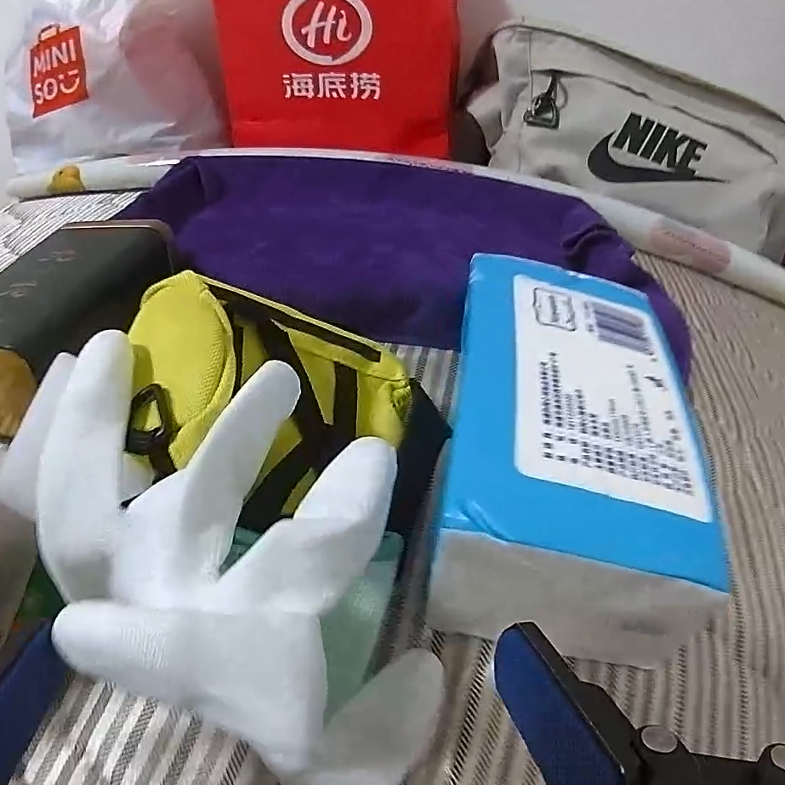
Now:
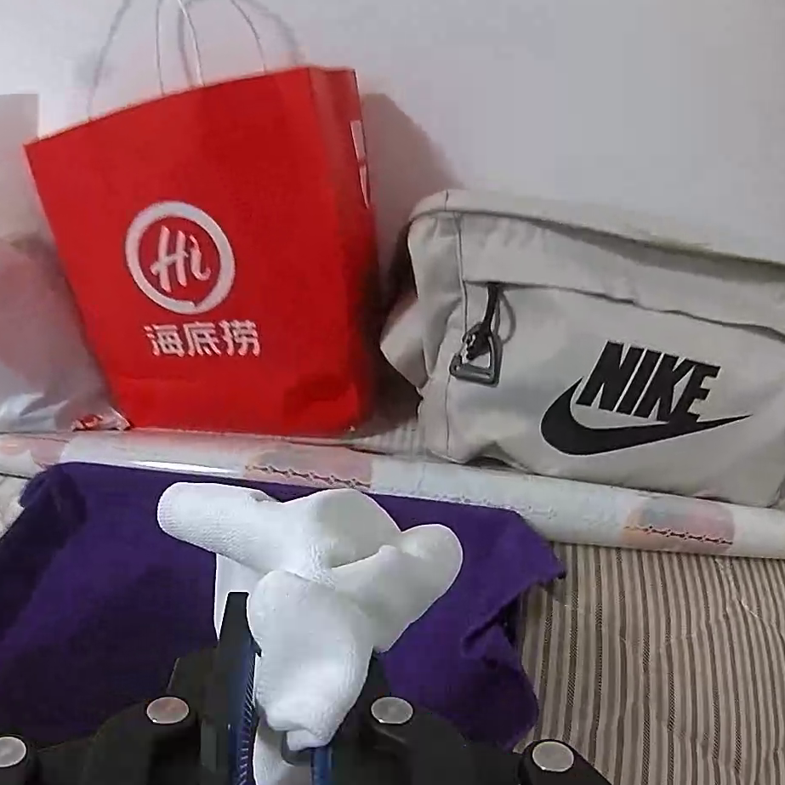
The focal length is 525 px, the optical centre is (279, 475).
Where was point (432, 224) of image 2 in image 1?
[511, 34]
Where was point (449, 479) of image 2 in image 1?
[529, 180]
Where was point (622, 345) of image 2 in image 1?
[641, 116]
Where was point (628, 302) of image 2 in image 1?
[644, 96]
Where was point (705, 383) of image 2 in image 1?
[698, 152]
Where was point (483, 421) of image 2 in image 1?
[546, 154]
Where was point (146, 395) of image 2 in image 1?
[267, 132]
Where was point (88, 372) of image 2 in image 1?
[211, 116]
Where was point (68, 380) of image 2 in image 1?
[195, 119]
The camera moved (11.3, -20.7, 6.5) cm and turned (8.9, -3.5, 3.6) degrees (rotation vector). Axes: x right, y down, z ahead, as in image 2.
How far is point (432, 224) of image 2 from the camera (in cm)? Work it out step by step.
Match in image 1: (511, 34)
Lens distortion: too large to triangulate
Estimated depth ≈ 30.2 cm
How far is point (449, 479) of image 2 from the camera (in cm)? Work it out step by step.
Match in image 1: (529, 180)
Lens distortion: too large to triangulate
Estimated depth ≈ 30.9 cm
